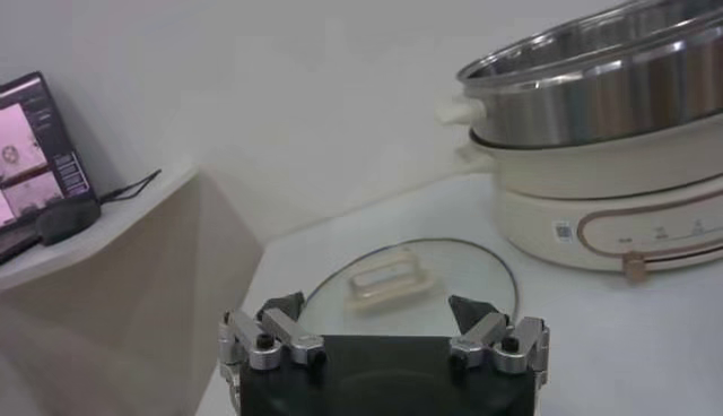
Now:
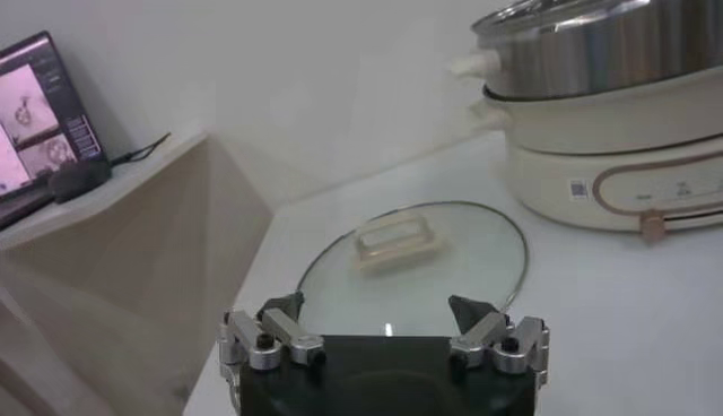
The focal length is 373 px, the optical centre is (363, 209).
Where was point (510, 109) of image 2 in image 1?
[495, 155]
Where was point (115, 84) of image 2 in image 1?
[106, 121]
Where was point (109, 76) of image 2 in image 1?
[100, 114]
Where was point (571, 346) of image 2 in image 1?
[563, 390]
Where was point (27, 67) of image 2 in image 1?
[17, 106]
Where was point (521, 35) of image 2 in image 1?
[504, 89]
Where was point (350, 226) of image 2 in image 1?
[343, 262]
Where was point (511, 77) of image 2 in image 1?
[496, 125]
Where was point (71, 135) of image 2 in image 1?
[59, 172]
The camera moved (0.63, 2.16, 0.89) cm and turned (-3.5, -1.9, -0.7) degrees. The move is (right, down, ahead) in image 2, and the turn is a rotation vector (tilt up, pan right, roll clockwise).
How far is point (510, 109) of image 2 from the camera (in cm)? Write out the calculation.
In image 1: (495, 155)
Lens distortion: small
Without the rotation = (495, 155) rotated by (3.5, 1.9, 0.7) degrees = (511, 132)
Shift in y = 132 - 109 = 23 px
Pixels from centre = 132 - 209 = -77 px
Depth = (focal length * move down - pixels from centre * move ahead) / shift = (373 * 2.16 - (-77) * 0.89) / 23 = (805.68 - (-68.53)) / 23 = 874.21 / 23 = 38.0 cm
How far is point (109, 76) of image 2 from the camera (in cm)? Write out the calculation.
In image 1: (100, 114)
Lens distortion: small
Without the rotation = (100, 114) rotated by (3.5, 1.9, 0.7) degrees = (115, 89)
Shift in y = 89 - 76 = 13 px
Pixels from centre = 89 - 209 = -120 px
Depth = (focal length * move down - pixels from centre * move ahead) / shift = (373 * 2.16 - (-120) * 0.89) / 13 = (805.68 - (-106.8)) / 13 = 912.48 / 13 = 70.2 cm
